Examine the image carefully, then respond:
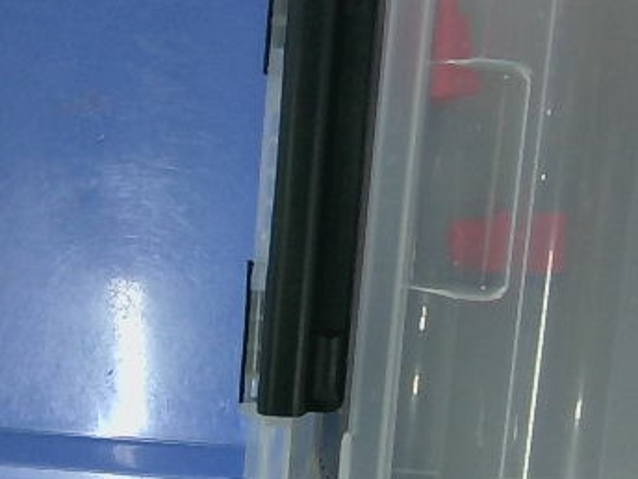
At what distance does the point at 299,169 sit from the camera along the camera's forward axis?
30.4 centimetres

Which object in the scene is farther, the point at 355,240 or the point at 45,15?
the point at 45,15

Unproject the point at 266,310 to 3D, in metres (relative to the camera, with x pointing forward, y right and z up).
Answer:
(0.307, -0.019, -0.026)

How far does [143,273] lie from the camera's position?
0.48 metres

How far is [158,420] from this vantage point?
479 mm

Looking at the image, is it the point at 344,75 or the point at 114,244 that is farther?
the point at 114,244

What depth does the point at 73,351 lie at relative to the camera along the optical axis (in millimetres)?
476

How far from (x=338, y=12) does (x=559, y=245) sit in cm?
11.6

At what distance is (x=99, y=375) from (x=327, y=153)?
23.7 centimetres

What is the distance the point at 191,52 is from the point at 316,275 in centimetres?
21.1

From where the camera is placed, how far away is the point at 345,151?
30.9 cm

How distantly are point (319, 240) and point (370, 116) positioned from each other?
4.9 cm

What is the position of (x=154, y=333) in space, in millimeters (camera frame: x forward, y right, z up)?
(477, -91, -52)

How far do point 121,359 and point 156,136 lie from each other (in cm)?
12.4

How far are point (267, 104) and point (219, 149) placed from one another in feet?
0.53

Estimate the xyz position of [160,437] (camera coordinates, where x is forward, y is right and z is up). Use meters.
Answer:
(0.479, -0.089, -0.111)

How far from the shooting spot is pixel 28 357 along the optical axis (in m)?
0.48

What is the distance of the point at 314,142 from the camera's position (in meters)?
0.30

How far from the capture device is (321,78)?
0.998 ft

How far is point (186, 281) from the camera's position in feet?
1.56

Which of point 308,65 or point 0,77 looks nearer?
point 308,65
